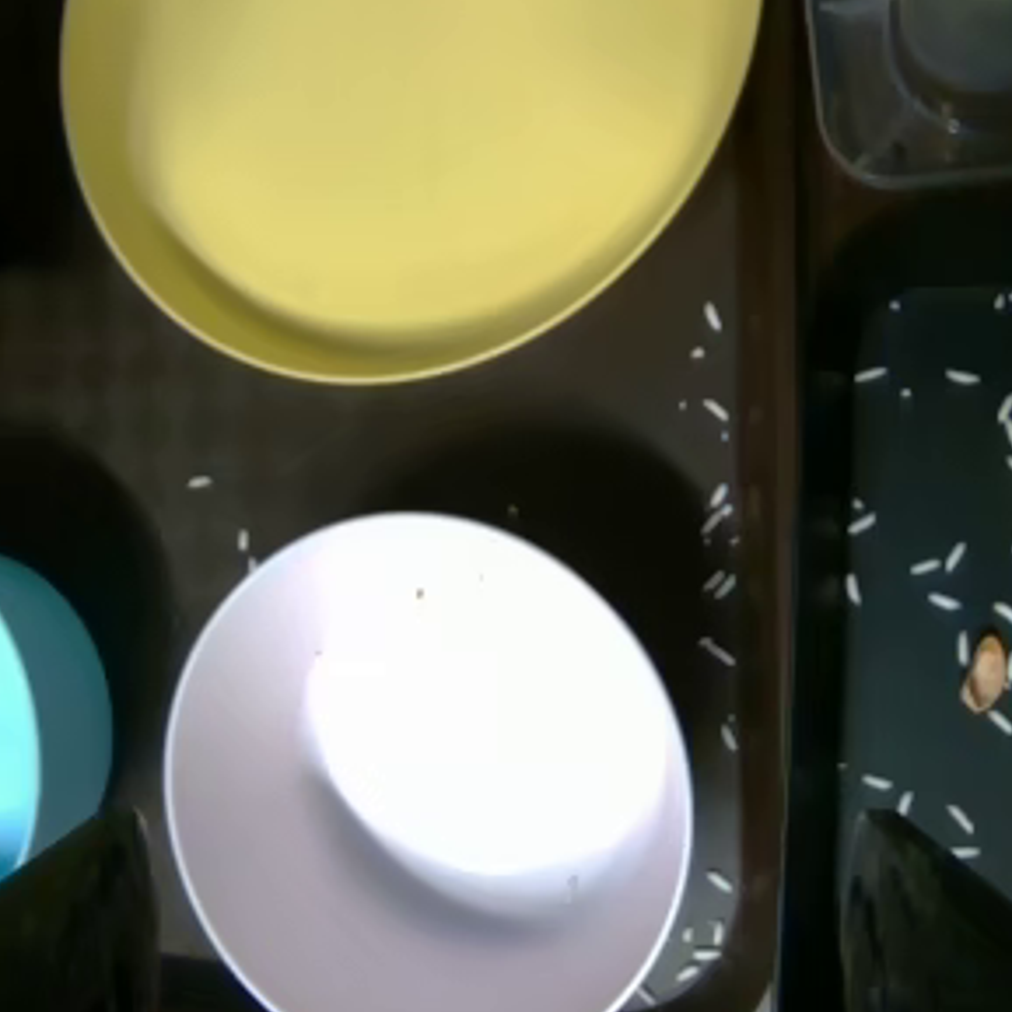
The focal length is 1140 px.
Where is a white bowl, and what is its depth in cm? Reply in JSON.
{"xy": [421, 761], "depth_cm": 28.4}
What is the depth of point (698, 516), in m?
0.267
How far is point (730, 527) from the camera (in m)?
0.264
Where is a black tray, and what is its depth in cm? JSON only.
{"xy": [562, 442], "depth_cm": 27.8}
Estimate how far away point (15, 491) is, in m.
0.330
